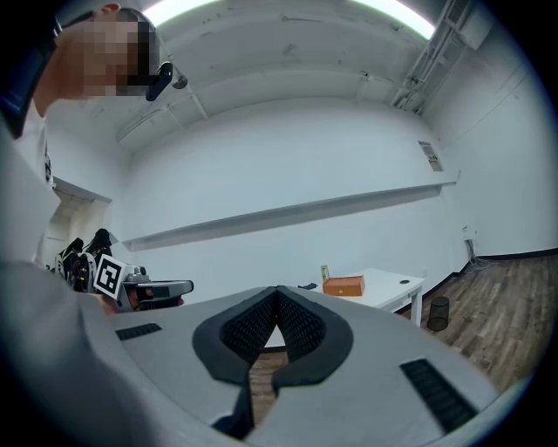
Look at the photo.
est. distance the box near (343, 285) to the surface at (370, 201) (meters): 1.08
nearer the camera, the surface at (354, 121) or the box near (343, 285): box near (343, 285)
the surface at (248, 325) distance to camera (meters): 0.06
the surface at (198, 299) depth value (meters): 1.20
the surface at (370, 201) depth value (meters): 1.30
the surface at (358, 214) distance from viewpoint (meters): 1.28
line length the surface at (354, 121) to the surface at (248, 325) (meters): 2.19
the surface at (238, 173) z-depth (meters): 1.29
